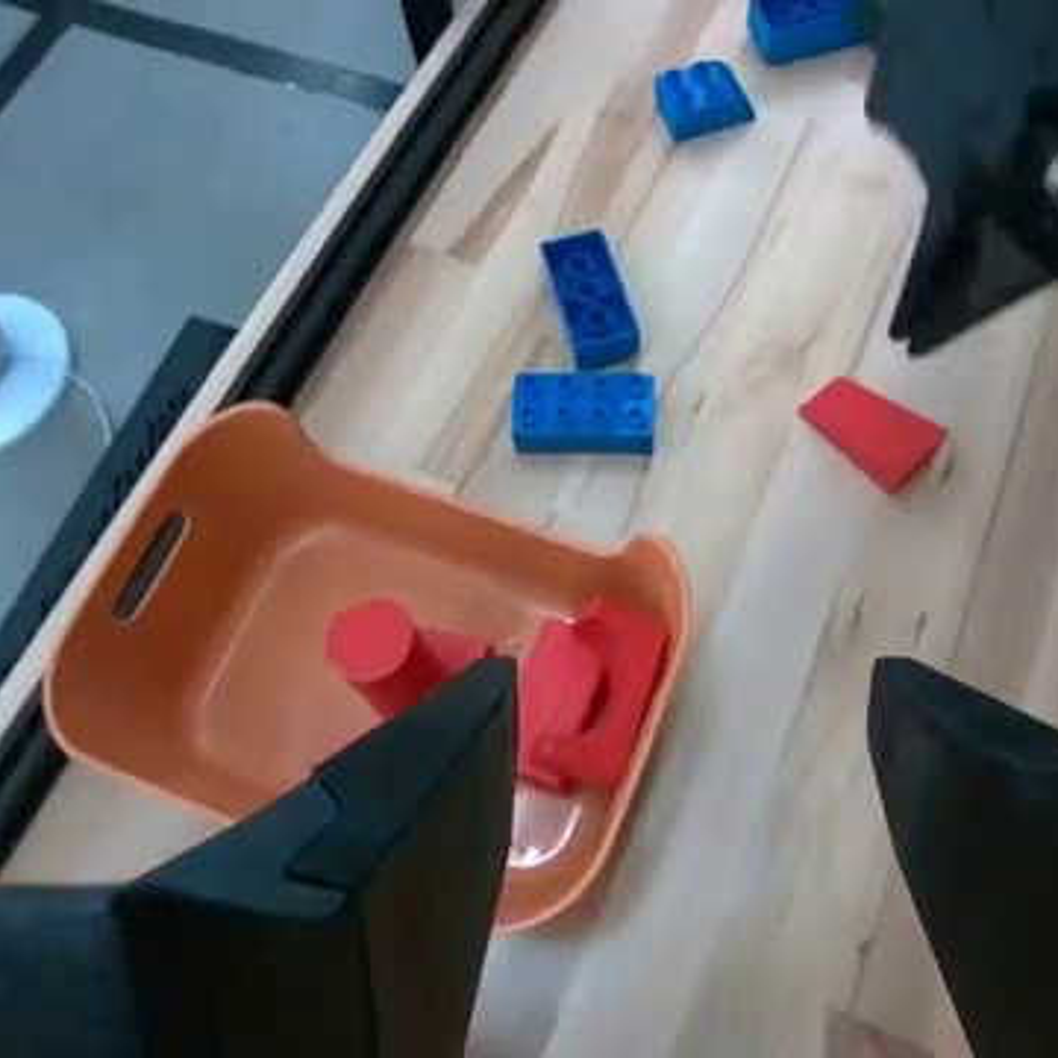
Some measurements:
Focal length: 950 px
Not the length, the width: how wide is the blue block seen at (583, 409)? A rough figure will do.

4 centimetres

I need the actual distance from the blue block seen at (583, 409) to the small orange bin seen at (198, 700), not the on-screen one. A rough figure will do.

20 centimetres

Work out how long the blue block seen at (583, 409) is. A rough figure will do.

6 centimetres

